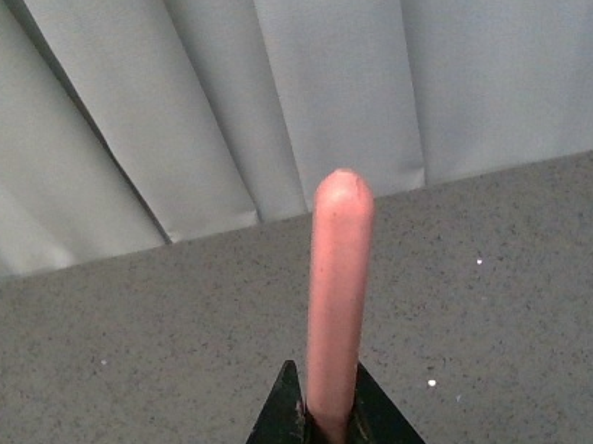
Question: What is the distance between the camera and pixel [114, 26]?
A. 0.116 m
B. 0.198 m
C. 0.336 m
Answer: C.

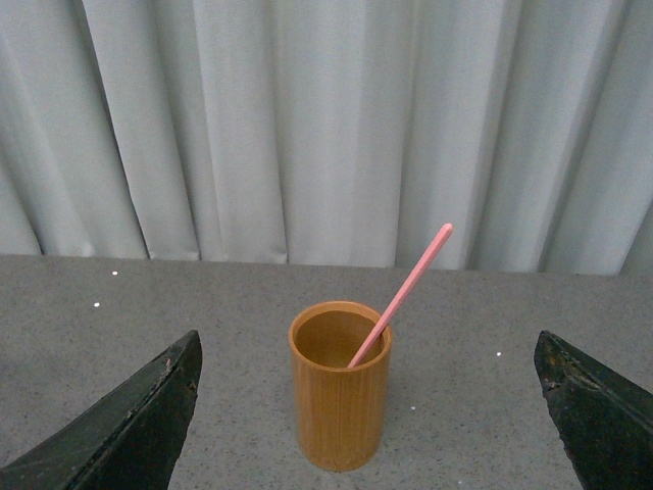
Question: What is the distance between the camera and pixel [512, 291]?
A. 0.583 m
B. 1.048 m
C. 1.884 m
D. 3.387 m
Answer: A.

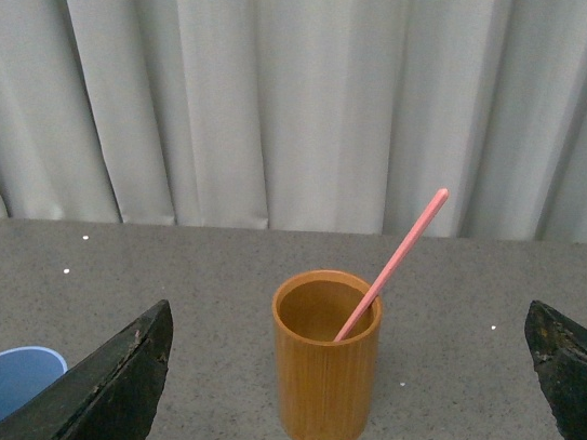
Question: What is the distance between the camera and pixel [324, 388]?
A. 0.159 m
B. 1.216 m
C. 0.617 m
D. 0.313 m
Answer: D.

